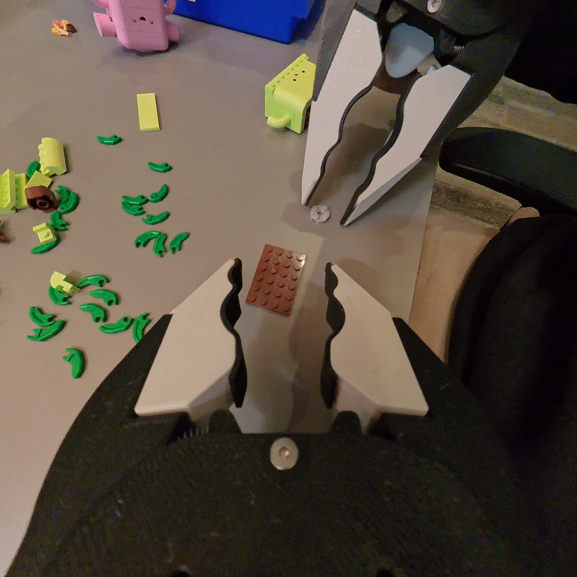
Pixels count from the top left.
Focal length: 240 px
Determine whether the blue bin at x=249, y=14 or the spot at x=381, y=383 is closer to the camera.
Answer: the spot at x=381, y=383
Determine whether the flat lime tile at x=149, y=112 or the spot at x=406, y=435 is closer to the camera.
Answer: the spot at x=406, y=435
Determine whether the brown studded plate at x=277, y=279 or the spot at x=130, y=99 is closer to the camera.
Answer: the brown studded plate at x=277, y=279
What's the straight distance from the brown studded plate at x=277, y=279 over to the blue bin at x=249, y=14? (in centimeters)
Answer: about 32 centimeters
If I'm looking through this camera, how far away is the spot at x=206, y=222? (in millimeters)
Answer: about 189 millimeters
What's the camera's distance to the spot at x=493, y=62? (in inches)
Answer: about 5 inches
